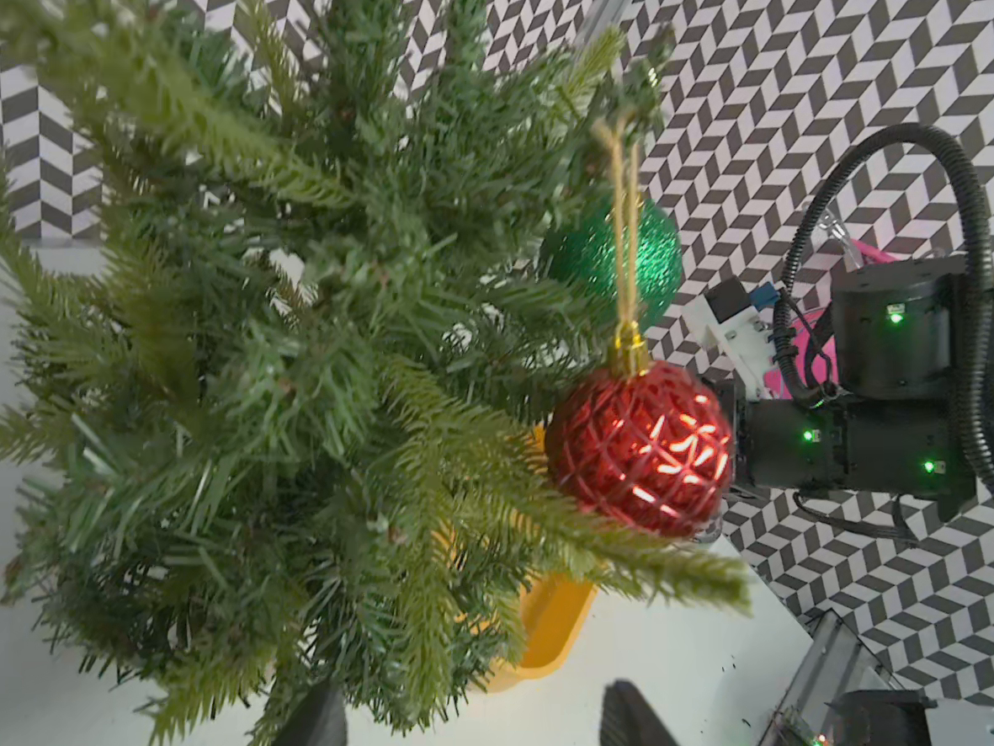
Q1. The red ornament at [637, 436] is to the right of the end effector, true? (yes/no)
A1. Yes

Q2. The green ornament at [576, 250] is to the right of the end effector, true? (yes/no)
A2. Yes

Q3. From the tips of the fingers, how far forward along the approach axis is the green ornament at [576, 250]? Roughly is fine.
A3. 6 in

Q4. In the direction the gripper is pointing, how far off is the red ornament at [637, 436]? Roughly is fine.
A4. 3 in

